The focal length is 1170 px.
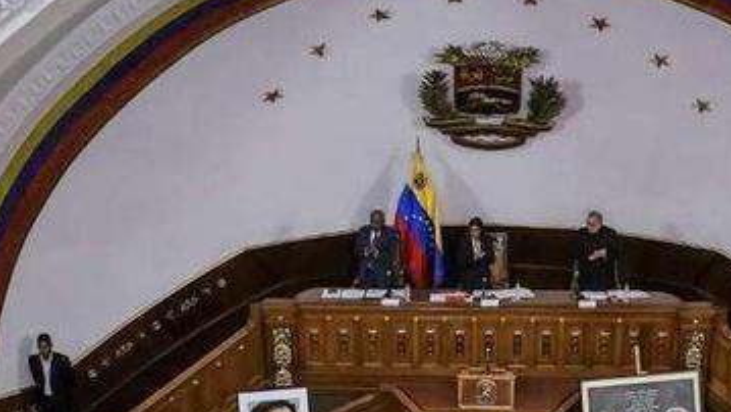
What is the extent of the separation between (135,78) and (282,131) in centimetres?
165

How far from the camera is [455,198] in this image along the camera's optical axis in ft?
43.0

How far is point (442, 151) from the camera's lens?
42.6 ft

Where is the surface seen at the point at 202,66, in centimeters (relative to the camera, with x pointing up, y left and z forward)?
(141, 163, 1234)

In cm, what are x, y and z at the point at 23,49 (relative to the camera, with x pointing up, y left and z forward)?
(111, 244, 890)

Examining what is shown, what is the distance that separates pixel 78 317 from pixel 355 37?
13.7 feet

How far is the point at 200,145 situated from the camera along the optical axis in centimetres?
1273

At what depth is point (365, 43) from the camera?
1245 centimetres

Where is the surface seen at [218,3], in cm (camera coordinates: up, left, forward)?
(194, 139, 1172)

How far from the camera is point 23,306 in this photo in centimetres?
1251

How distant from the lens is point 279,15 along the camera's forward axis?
12.2 m

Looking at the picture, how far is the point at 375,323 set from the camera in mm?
11759

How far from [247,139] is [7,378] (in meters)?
3.49

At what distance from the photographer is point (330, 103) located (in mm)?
12751

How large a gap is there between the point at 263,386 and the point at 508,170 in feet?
11.8

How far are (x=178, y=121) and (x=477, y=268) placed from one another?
11.4 ft

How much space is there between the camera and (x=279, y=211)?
516 inches

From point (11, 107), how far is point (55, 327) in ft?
9.09
